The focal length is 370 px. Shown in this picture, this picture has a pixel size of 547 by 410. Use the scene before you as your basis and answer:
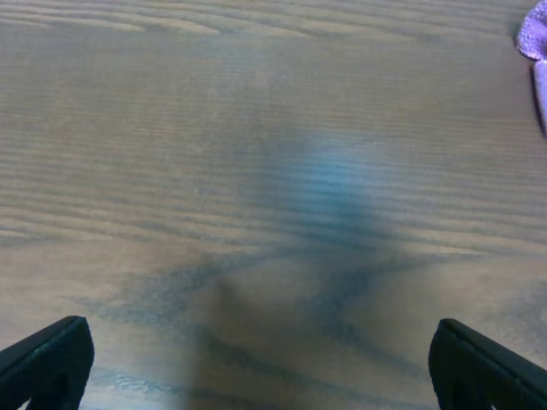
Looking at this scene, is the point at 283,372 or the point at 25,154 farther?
the point at 25,154

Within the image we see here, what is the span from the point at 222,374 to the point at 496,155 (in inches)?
8.63

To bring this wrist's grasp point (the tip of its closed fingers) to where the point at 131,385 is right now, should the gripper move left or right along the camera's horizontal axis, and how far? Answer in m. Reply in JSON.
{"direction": "left", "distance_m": 0.064}

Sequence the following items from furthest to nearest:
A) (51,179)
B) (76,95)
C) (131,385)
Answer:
(76,95) → (51,179) → (131,385)

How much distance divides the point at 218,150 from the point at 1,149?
14.2cm

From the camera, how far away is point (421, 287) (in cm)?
20.7

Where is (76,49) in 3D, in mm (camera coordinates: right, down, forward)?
(-151, -120, 277)

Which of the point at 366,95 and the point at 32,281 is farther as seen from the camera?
the point at 366,95

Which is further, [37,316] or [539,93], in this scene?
[539,93]

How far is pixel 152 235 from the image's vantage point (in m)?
0.212

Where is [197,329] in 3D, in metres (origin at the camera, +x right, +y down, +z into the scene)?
(-0.039, 0.065, 0.190)

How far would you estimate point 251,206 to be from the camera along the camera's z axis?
0.733 ft

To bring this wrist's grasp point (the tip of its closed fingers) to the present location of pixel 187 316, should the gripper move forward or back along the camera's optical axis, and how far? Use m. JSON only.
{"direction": "forward", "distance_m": 0.098}

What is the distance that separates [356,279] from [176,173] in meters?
0.126

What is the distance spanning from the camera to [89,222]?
214mm

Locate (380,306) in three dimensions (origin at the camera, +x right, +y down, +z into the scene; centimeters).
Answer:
(5.7, 5.5, 20.1)

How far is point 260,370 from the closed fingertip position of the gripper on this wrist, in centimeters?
10.1

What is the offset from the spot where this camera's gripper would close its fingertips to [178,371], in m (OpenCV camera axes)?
(-0.042, 0.049, 0.086)

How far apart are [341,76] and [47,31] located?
23.5 centimetres

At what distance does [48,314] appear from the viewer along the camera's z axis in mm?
189

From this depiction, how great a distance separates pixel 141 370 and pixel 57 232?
0.310 feet

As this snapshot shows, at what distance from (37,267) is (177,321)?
0.086 m

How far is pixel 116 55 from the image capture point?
276 millimetres

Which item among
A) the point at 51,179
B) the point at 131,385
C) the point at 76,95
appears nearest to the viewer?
the point at 131,385

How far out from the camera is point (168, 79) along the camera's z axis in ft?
0.876

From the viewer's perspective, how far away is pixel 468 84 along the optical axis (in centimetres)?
27.8

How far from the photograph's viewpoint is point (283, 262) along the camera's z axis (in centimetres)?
20.9
